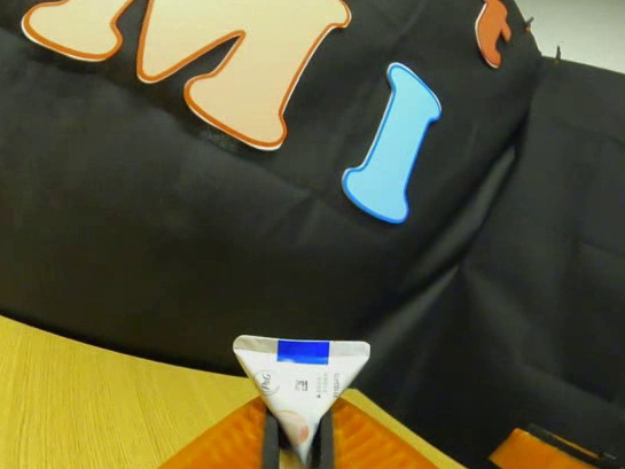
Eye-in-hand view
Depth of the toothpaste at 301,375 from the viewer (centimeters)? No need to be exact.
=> Approximately 12 cm.
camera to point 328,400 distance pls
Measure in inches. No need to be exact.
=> Depth: 5 in.
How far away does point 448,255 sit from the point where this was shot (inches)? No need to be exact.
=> The depth is 34 in.
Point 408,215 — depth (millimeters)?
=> Estimated at 710 mm.
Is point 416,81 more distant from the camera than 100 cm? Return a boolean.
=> False
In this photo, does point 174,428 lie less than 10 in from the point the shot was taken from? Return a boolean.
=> False
